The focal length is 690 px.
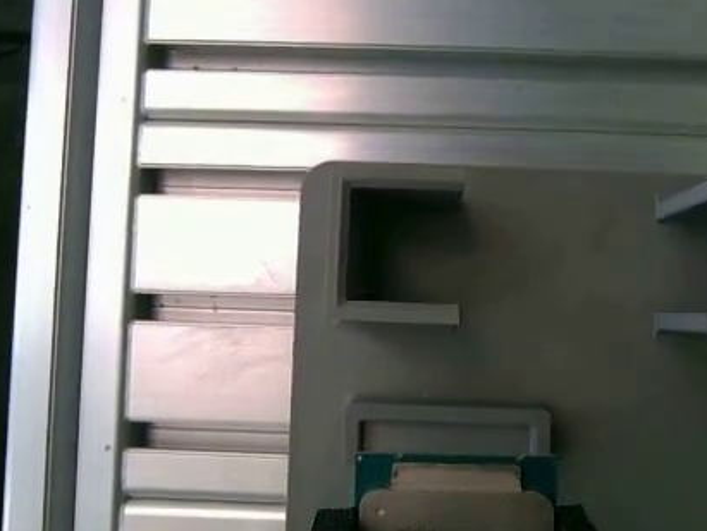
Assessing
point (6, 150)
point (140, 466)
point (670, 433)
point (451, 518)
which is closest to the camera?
point (451, 518)

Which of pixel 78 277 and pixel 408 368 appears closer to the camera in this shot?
pixel 408 368

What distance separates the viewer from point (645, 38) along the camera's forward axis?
209 millimetres

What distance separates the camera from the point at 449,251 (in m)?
0.205

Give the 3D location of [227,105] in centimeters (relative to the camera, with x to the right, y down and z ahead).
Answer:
(-4.0, -5.1, 22.2)

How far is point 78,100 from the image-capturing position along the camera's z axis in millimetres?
226

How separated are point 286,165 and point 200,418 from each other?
8.3 centimetres

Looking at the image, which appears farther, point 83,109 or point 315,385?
point 83,109

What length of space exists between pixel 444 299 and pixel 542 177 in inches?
1.88

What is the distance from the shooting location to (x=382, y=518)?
0.147 m

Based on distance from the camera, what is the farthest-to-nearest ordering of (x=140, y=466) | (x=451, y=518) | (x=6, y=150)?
(x=6, y=150) → (x=140, y=466) → (x=451, y=518)

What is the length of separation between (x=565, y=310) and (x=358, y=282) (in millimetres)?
64

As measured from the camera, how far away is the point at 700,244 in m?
0.197

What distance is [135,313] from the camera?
8.78 inches

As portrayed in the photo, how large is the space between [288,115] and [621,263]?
11.4 cm

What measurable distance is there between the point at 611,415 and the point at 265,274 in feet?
0.373

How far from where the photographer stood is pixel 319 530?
144 mm

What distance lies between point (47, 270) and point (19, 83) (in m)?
1.059

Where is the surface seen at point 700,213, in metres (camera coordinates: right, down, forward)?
(0.096, -0.014, 0.180)

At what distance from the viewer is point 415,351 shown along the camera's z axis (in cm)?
20.4

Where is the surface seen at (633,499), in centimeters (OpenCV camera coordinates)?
(8.3, 6.9, 19.5)

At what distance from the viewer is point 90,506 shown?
0.218m

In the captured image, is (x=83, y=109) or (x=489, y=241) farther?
(x=83, y=109)
